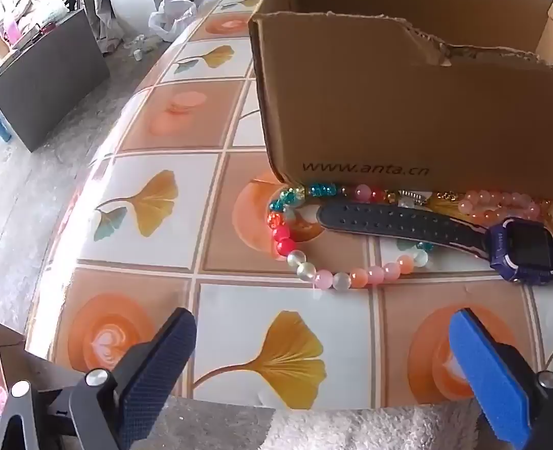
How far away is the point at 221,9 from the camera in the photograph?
39.2 cm

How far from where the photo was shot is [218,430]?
0.522 m

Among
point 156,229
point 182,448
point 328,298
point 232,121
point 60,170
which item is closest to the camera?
point 328,298

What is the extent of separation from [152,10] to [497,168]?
1823mm

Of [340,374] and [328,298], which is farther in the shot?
[328,298]

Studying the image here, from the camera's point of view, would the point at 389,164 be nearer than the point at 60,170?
Yes

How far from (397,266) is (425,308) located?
0.028m

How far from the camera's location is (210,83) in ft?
0.907

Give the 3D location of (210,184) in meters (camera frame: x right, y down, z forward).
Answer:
(-0.045, -0.027, 0.210)

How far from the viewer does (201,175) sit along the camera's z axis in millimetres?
215

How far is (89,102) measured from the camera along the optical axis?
1.177 meters

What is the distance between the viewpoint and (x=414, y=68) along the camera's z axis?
114 millimetres

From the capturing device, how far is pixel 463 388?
125 millimetres

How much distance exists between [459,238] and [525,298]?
0.060m

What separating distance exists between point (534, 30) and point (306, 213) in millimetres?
350

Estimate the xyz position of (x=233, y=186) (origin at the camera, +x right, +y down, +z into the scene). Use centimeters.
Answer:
(-2.9, -2.5, 20.7)

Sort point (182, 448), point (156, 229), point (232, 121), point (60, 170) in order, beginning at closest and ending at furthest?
1. point (156, 229)
2. point (232, 121)
3. point (182, 448)
4. point (60, 170)

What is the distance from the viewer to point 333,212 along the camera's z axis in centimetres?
17.9

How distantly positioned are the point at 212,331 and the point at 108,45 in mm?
1890

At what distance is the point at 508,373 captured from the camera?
2.66 inches

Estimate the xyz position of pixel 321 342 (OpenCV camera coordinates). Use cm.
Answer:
(2.2, 5.9, 14.9)

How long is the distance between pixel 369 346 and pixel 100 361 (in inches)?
6.01

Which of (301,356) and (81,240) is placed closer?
(301,356)
